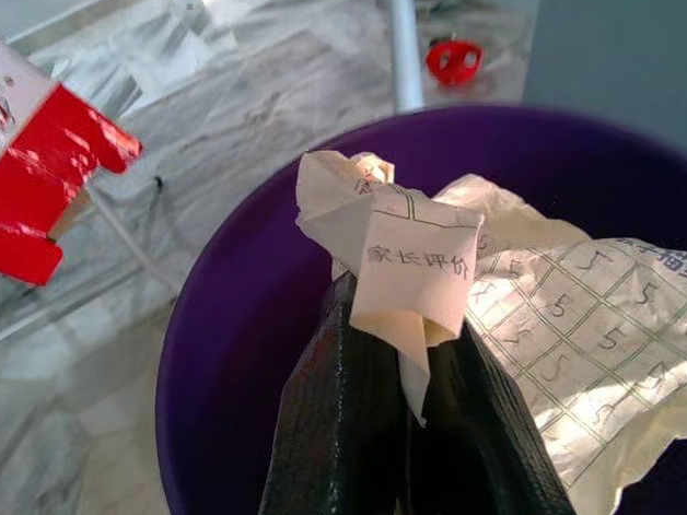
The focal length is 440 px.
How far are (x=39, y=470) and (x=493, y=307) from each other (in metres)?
1.103

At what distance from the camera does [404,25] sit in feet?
2.984

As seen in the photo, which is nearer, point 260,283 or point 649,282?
point 649,282

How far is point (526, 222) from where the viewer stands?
127 mm

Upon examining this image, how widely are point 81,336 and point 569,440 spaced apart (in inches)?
46.74

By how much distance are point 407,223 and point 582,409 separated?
64 millimetres

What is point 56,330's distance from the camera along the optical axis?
109.0 cm

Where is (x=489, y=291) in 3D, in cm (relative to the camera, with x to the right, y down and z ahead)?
(3.7, 0.9, 11.2)

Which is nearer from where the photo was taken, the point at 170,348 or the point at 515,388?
the point at 515,388

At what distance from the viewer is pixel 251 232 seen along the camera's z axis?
0.267 m

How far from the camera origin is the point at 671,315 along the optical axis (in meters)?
0.105

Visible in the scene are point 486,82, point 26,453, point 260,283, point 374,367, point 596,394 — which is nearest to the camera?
point 374,367

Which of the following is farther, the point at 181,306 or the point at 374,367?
the point at 181,306

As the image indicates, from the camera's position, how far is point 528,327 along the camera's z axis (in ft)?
0.360

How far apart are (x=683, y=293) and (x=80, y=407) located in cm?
110.7

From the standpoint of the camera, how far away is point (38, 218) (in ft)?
0.873

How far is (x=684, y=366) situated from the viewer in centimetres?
9.9

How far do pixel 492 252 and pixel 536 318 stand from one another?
20 millimetres

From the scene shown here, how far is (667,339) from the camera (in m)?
0.103

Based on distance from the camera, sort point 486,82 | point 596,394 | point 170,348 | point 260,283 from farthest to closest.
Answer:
point 486,82 > point 260,283 > point 170,348 > point 596,394

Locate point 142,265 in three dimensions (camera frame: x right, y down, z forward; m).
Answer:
(-0.516, 0.020, 1.137)

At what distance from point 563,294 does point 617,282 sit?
0.045 ft

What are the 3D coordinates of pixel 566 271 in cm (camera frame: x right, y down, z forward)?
(5.8, 0.4, 11.6)
